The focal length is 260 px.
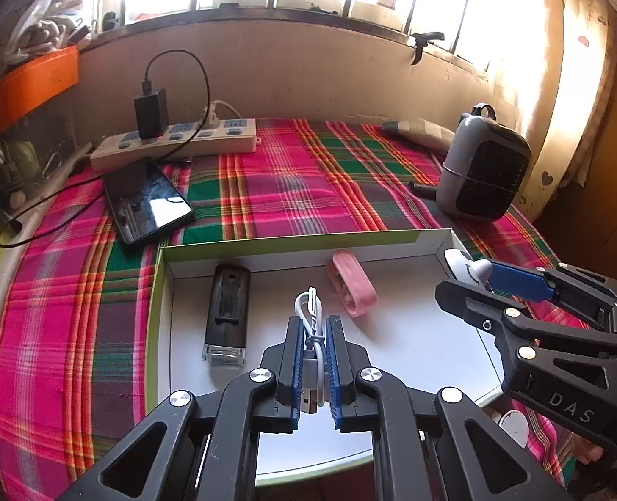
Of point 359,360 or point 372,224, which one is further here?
point 372,224

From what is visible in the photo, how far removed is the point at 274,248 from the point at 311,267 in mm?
38

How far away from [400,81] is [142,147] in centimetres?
50.7

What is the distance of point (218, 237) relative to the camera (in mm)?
215

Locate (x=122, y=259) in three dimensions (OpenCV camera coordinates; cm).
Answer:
(-16.4, 0.6, 18.8)

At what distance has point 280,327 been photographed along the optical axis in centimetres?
17.1

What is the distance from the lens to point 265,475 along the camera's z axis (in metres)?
0.102

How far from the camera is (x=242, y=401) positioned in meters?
0.065

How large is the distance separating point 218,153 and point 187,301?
0.226 m

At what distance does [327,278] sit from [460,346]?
123 mm

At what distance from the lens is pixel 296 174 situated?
0.305m

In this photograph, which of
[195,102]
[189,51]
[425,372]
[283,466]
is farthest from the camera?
[195,102]

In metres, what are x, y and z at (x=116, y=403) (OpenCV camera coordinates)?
(-0.125, 0.097, 0.112)

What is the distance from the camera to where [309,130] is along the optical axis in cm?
41.6

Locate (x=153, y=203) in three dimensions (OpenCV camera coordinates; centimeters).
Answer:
(-15.6, -4.8, 22.7)

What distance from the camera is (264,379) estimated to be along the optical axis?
76 millimetres

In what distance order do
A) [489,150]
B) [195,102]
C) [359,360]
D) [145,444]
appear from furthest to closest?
[195,102]
[489,150]
[359,360]
[145,444]

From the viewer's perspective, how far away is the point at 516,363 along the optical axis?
6.4 centimetres

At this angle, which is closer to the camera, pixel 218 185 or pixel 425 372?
pixel 425 372

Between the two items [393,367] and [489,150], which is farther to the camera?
[489,150]

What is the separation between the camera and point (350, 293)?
0.171 metres

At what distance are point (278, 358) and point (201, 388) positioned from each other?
82 millimetres

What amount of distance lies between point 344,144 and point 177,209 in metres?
0.279
